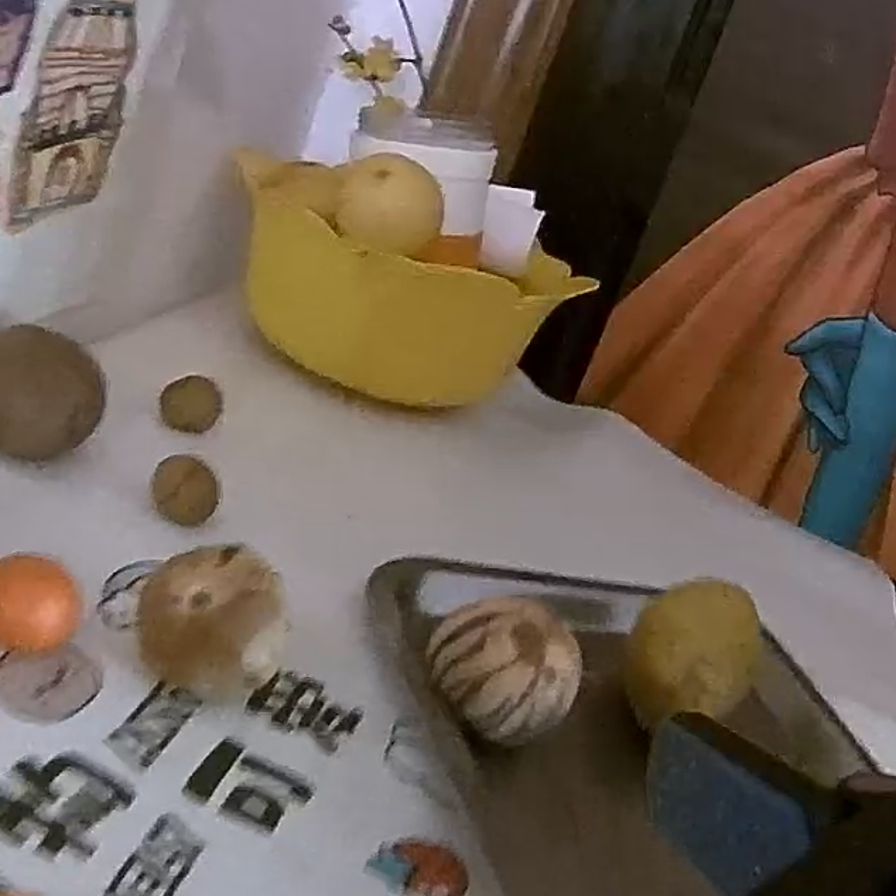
**If the image is given a quarter turn counterclockwise, would the striped melon end up above or below the brown kiwi?**
above

**Going by the picture, should the brown kiwi be shifted left or right to make it more off-centre?**
left

**Moving a pointer rightward across the image, is the striped melon reached after the yellow pear?**
no

**To drag the yellow pear toward the centre of the photo, which way should it be pulled, right or left?**
left

**Going from the bottom of the image toward the top, which do you get to later: the brown kiwi or the yellow pear?**
the brown kiwi

**If the image is covered over from the bottom upward, is the brown kiwi hidden before the striped melon?**
no

